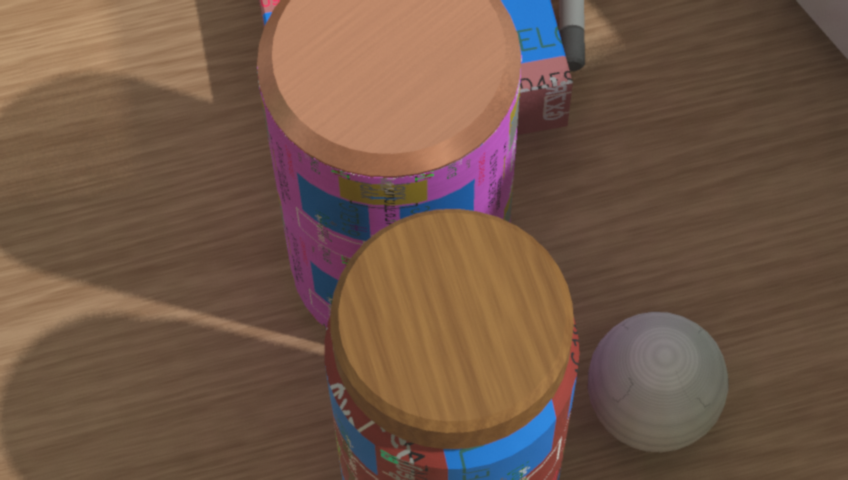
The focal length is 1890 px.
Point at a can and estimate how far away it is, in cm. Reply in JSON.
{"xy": [384, 121], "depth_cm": 45.9}
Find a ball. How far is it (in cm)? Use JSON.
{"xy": [657, 382], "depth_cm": 51.9}
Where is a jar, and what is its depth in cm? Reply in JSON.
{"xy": [451, 353], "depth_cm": 42.8}
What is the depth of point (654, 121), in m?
0.598
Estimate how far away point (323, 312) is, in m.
0.552
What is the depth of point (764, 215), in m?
0.583
